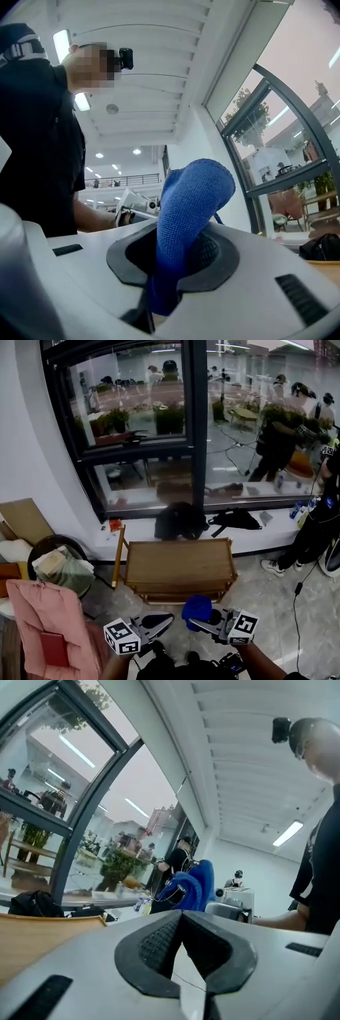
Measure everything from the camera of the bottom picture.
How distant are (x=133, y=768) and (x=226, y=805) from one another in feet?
6.95

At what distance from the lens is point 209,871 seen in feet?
0.46

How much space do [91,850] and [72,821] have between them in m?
0.38

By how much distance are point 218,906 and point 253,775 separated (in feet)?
7.10

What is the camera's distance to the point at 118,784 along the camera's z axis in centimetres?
99.7

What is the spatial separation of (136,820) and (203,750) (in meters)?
1.35

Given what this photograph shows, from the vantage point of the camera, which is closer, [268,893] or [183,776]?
[183,776]

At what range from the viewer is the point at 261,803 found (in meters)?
1.78

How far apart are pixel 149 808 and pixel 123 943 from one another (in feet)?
5.21

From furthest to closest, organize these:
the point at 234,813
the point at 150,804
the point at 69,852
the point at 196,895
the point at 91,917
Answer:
the point at 234,813
the point at 150,804
the point at 69,852
the point at 91,917
the point at 196,895

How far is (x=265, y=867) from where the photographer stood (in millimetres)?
2766

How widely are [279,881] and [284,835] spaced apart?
165.7cm

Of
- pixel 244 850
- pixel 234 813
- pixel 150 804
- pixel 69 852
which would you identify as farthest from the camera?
pixel 244 850

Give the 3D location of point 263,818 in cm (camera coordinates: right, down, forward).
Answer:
(202.3, -71.6, 207.2)

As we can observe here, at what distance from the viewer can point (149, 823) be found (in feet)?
5.25

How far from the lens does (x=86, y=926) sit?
0.45 metres

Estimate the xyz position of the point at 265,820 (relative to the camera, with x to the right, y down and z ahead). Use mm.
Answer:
(2092, -677, 2098)

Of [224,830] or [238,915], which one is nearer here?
[238,915]

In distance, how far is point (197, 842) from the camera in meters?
2.95

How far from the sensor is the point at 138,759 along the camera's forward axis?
100.2cm

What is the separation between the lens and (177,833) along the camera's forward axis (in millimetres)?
2274

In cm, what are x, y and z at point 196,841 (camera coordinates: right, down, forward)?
(65.5, -21.6, 286.8)

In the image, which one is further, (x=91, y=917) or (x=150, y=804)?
(x=150, y=804)
